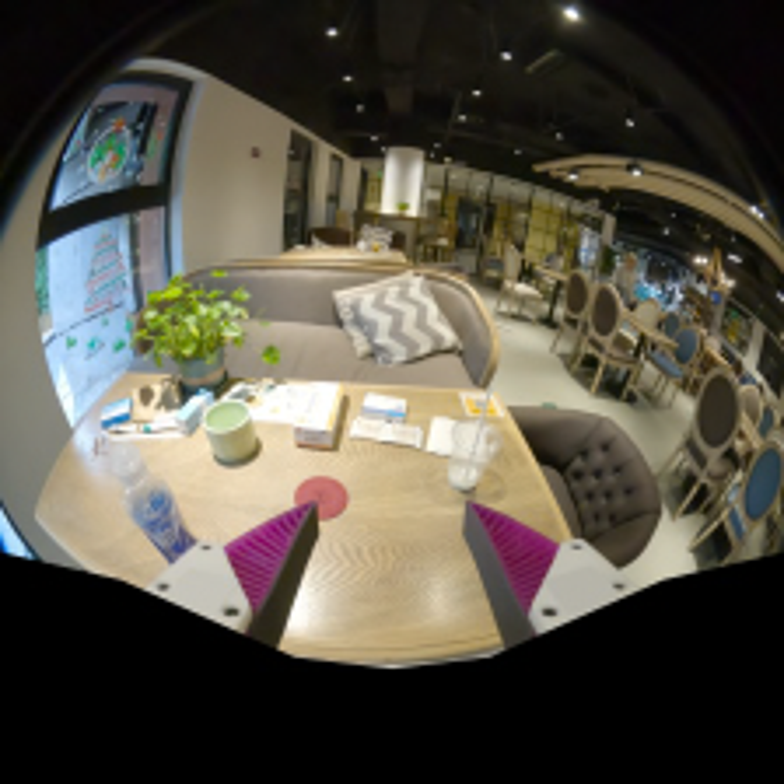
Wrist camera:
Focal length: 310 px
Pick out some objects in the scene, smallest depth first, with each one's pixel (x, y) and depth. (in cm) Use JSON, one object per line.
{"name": "clear drinking glass", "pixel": [474, 442], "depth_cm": 48.3}
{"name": "red round coaster", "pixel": [330, 495], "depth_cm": 48.8}
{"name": "green potted plant", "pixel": [187, 323], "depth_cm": 55.5}
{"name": "light green cup", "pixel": [229, 425], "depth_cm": 55.9}
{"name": "blue and white box", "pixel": [379, 407], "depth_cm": 67.7}
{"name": "brown tufted armchair", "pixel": [610, 498], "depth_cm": 69.5}
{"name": "gray chevron pillow", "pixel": [404, 323], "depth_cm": 136.9}
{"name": "gray sofa", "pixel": [295, 299], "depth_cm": 156.0}
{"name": "wooden dining chair", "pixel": [607, 309], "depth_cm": 204.6}
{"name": "wooden dining chair", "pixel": [575, 306], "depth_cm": 255.9}
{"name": "wooden dining chair", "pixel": [512, 288], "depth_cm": 361.1}
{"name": "green potted plant", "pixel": [607, 260], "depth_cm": 468.4}

